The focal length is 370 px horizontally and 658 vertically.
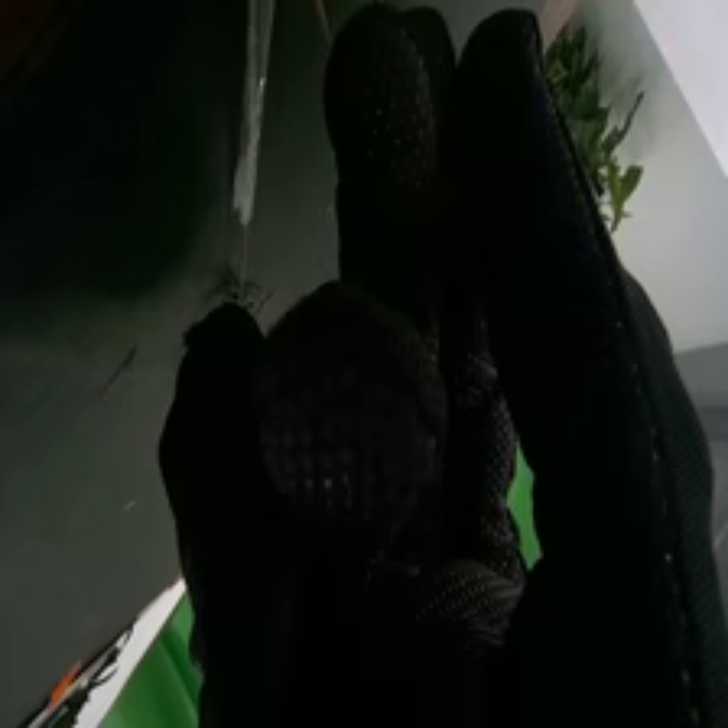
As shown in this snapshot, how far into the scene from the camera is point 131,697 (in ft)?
4.199

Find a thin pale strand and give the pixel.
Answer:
[251,121]
